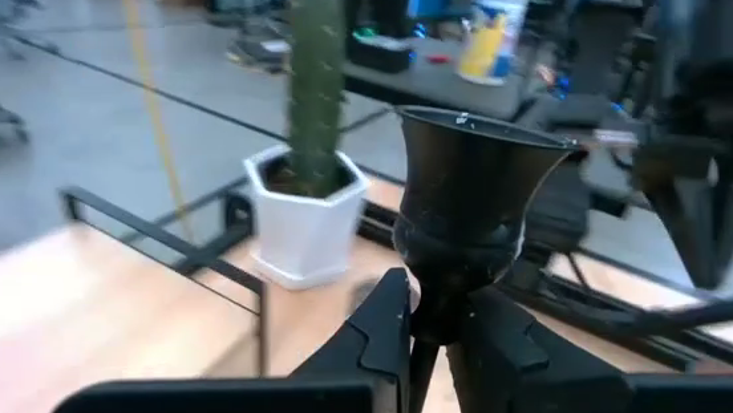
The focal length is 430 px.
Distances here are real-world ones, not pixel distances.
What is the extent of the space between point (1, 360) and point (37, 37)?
16.512ft

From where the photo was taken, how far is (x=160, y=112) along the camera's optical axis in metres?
3.117

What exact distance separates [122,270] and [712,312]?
1.950ft

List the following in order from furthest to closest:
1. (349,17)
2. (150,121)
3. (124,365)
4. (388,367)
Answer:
(150,121) → (349,17) → (124,365) → (388,367)

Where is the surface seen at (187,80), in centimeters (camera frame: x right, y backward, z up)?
(-152.5, -371.4, 107.9)

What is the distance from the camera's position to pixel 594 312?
0.543 meters

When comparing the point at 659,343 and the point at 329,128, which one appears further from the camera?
the point at 659,343

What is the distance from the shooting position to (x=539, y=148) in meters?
0.074

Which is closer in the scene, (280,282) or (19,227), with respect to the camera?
(280,282)

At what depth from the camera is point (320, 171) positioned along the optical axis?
1.635ft

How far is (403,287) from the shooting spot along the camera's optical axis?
0.092 meters

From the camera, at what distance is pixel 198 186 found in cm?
233.9

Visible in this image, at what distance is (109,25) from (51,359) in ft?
17.706

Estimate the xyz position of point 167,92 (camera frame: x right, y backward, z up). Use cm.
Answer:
(-157.0, -344.2, 90.5)

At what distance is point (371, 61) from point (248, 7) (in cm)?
472.5

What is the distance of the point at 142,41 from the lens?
4.513 m

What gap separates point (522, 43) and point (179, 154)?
2.198 m

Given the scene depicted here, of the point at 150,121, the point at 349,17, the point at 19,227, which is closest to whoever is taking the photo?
the point at 349,17

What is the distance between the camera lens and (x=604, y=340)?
0.535m

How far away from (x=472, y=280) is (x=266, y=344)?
0.272 m

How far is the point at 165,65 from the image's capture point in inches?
156.19

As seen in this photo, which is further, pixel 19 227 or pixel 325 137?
pixel 19 227

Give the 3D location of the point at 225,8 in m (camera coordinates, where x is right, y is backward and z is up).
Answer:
(-1.732, -5.307, 2.428)
